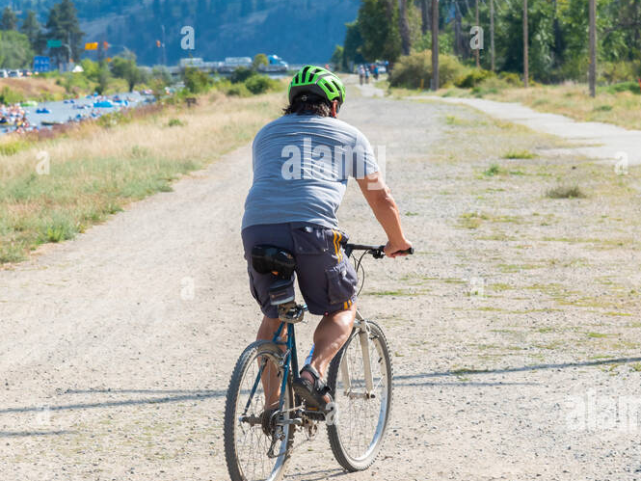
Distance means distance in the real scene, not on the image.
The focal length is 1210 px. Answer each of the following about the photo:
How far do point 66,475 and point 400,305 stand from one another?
5.41m

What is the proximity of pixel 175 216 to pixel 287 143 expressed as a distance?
13268mm

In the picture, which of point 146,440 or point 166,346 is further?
point 166,346

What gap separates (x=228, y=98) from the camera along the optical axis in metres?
75.0

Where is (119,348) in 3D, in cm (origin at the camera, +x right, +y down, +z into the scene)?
(-158, 85, 957)

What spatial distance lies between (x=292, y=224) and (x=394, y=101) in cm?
6207

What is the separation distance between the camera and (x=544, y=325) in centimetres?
1022

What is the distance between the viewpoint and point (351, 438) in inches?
248

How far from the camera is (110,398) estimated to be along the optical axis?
26.1 ft

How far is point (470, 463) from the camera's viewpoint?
251 inches

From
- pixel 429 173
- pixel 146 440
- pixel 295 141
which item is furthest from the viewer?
pixel 429 173

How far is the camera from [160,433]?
7.11 meters

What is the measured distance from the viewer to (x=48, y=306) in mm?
11494

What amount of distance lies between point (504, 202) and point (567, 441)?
43.0ft

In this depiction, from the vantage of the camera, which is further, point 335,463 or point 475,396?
point 475,396

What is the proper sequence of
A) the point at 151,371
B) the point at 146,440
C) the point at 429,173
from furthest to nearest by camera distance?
the point at 429,173 > the point at 151,371 > the point at 146,440

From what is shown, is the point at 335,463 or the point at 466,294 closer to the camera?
the point at 335,463

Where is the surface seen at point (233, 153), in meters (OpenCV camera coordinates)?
(-2.35, -2.35, 32.82)

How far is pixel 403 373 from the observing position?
8.51m

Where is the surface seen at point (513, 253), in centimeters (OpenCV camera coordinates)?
(229, 16, 1436)

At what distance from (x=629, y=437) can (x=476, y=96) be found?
69540 millimetres

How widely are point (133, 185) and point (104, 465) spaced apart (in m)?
16.5

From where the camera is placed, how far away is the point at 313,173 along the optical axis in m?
5.79
